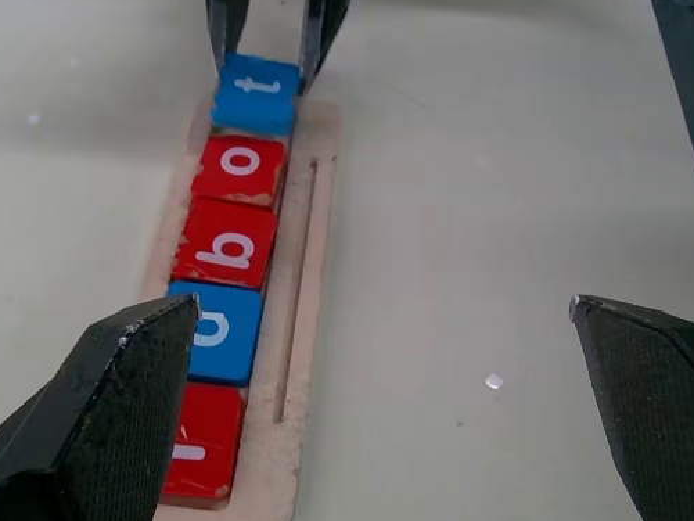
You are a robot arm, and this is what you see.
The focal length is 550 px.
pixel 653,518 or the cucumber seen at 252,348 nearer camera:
can't see any cucumber
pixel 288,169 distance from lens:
205 millimeters
